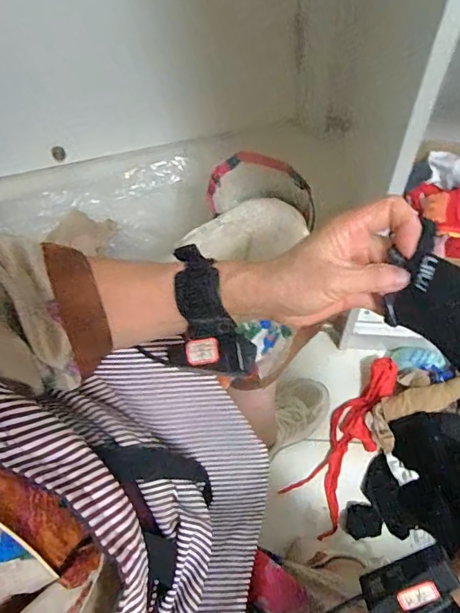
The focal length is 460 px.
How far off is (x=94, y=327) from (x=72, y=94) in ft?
3.422

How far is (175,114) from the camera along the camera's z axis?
1.319 metres

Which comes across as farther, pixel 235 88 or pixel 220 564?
pixel 235 88

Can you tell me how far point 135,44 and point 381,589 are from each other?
1233 mm

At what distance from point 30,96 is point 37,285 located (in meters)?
1.044

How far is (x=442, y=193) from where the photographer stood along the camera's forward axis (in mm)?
872

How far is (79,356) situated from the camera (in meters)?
0.390

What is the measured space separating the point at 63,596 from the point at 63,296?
217 mm

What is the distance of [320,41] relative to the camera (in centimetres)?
106.5

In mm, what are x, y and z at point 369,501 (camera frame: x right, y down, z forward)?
(276, 387, 802)

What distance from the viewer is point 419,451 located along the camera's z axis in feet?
1.381

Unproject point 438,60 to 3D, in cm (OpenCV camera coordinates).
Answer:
(17.0, -18.7, 38.2)

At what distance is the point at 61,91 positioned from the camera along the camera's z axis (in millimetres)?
1260

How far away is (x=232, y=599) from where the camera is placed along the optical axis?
0.381m

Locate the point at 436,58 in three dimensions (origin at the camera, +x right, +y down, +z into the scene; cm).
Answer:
(16.8, -18.8, 38.1)

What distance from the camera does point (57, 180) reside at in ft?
3.958

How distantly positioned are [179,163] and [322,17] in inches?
16.36

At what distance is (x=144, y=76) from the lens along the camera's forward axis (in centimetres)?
125.3

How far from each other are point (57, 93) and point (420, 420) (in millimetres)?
1176
